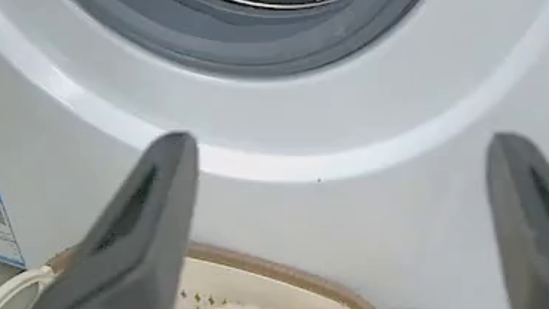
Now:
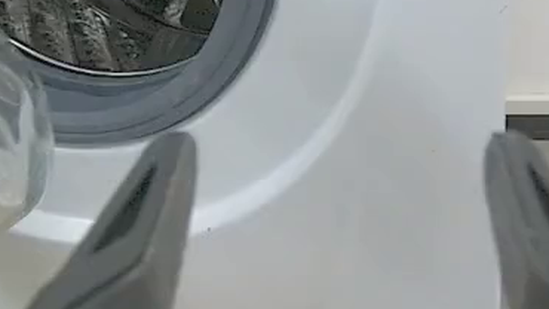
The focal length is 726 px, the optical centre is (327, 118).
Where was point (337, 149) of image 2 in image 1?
[473, 131]
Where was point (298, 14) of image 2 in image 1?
out of view
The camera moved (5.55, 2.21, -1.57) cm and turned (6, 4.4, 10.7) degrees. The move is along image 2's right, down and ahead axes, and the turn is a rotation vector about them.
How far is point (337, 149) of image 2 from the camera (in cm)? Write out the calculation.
Same point in image 1: (473, 131)
Lens distortion: small
With the camera's turn undone = (473, 131) rotated by (-6, -4.4, -10.7) degrees = (424, 184)
Parallax in x = 424 - 337 = 87 px
Pixels from centre = 424 - 327 = 97 px
Depth = (focal length · move right - pixels from centre · move ahead) / parallax = (726 · 5.55 - 97 · (-1.57)) / 87 = (4029.3 - (-152.29)) / 87 = 4181.59 / 87 = 48.1 cm
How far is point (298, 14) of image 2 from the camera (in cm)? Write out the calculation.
Same point in image 1: out of view, so can't triangulate
Estimated depth ≈ 45.6 cm
